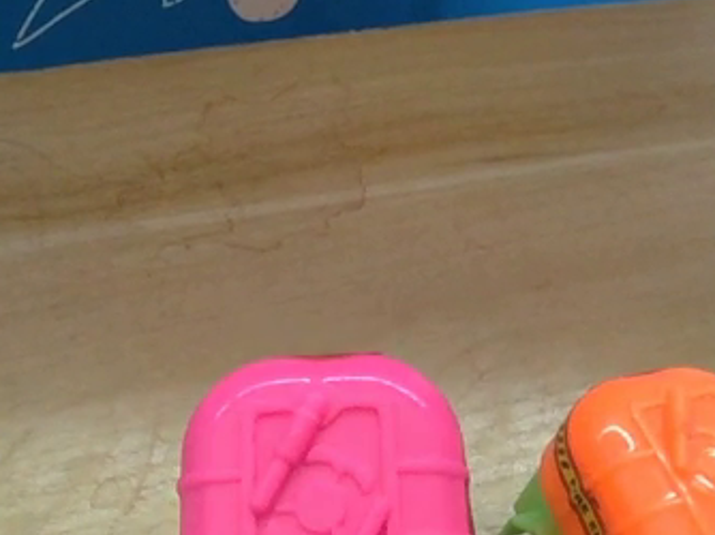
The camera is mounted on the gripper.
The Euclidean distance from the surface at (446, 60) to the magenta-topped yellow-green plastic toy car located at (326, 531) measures six inches.
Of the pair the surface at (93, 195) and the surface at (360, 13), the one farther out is the surface at (360, 13).
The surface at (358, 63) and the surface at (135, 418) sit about four inches from each other.
